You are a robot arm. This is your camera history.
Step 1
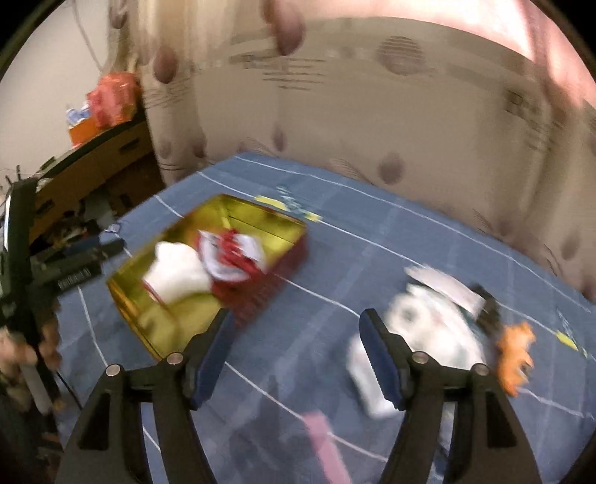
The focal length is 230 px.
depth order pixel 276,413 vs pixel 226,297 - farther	Pixel 226,297.
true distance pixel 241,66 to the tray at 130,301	55.6 centimetres.
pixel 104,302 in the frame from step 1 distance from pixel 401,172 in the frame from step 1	56.2 centimetres.
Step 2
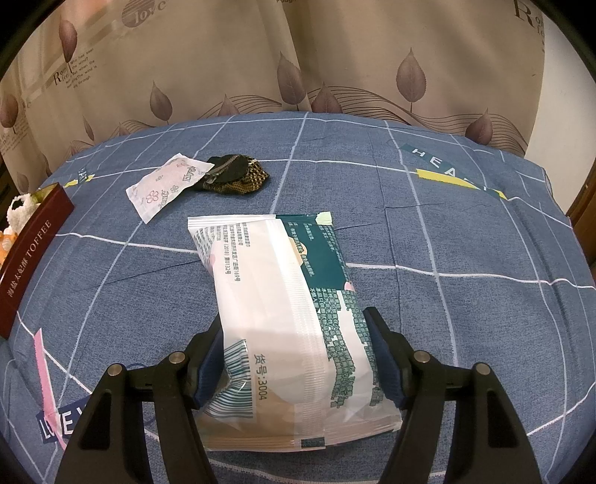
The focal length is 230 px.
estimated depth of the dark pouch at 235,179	18.1 centimetres.
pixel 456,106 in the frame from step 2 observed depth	25.0 centimetres.
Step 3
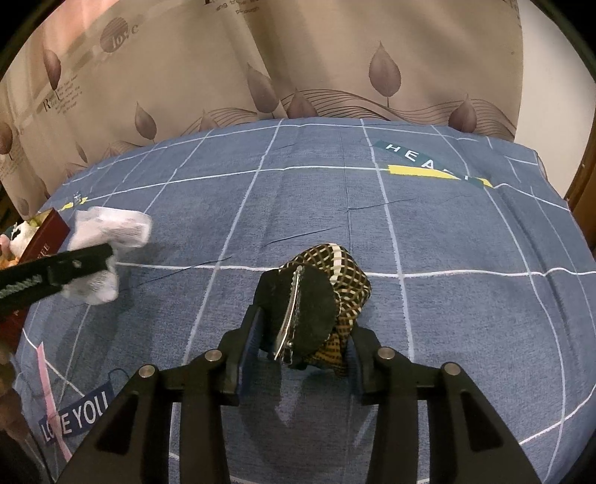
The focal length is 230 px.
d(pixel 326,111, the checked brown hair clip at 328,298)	32.9 centimetres.
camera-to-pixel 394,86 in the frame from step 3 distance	26.1 centimetres.
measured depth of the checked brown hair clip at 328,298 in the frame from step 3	9.1 centimetres.
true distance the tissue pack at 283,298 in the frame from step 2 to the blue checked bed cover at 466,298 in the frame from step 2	12.0 centimetres.
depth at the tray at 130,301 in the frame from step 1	25.5 centimetres.
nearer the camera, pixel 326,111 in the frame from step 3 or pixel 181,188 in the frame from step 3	Pixel 181,188 in the frame from step 3.
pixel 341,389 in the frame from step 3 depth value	9.6 centimetres.
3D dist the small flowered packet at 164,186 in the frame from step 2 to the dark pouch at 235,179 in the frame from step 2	6.9 centimetres.
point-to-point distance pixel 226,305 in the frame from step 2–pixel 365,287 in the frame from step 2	8.0 centimetres.
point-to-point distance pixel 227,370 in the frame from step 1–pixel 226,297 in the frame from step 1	8.6 centimetres.
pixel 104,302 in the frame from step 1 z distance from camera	24.9 centimetres.
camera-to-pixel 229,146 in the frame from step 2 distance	25.3 centimetres.
